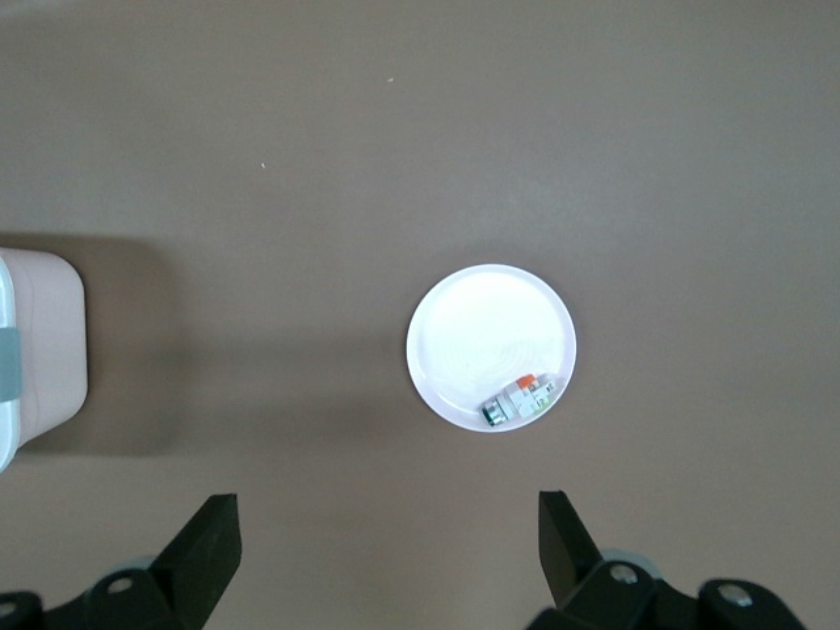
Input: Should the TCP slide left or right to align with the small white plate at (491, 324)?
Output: Right
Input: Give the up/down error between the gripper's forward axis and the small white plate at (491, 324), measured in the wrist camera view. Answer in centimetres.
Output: 0.4 cm up
